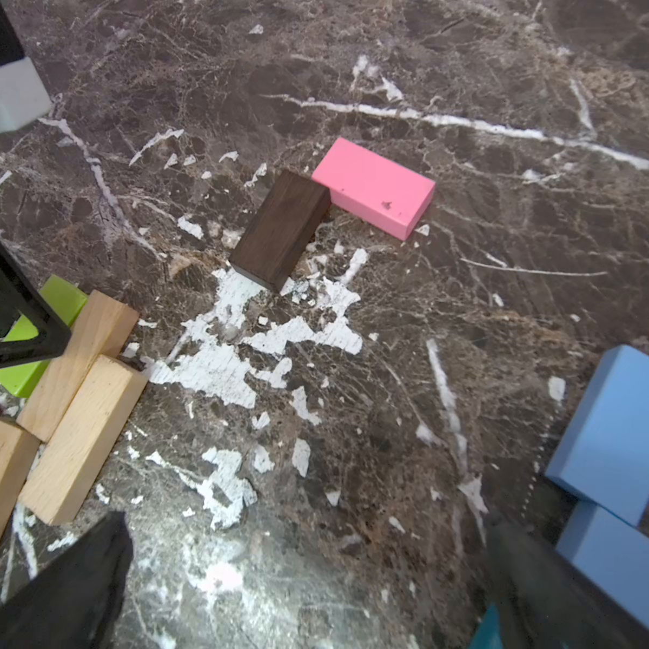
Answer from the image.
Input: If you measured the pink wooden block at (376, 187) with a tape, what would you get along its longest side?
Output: 2.4 inches
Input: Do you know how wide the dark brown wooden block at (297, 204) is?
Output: 1.2 inches
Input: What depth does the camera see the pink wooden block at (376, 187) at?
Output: 7.5 inches
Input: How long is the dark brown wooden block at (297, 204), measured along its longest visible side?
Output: 2.4 inches
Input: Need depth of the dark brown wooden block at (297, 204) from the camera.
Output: 7.8 inches
